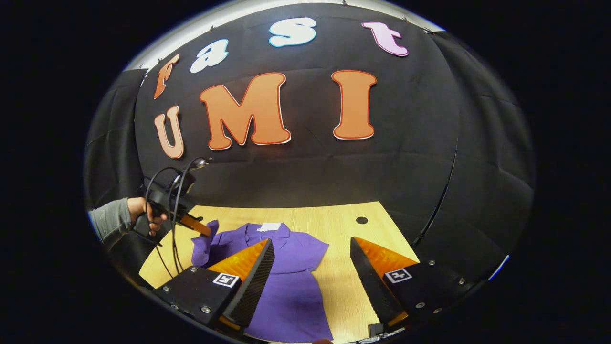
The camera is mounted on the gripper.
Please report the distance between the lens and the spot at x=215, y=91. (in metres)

Estimated at 0.410 metres.

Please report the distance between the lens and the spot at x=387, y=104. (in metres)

Estimated at 0.459 metres.

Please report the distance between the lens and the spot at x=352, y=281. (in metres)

Estimated at 0.338 metres.

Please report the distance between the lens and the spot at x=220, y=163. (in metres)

Estimated at 0.589 metres.

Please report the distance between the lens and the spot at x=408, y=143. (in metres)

Estimated at 0.540 metres.

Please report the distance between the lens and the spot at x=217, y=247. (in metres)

Estimated at 0.467 metres.

